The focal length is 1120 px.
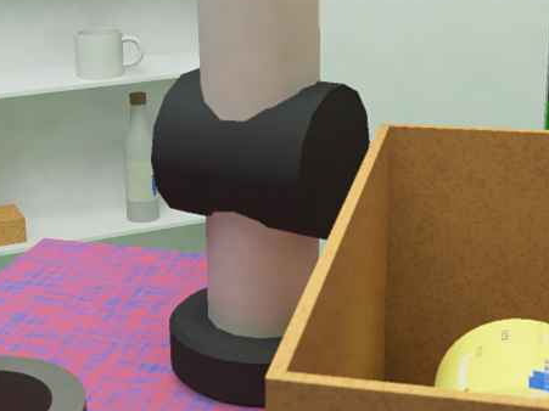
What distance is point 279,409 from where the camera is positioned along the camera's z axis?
0.348 meters

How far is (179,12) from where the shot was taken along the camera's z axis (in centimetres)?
204.4

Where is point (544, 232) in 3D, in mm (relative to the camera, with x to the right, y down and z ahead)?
(146, 15, 618)

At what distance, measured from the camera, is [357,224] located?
0.503 m

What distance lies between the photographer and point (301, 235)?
662mm

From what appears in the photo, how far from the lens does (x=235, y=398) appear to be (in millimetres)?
662

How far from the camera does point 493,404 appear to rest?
13.08 inches

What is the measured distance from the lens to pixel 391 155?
621 mm

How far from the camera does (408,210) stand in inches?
24.80

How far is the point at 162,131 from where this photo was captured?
651mm
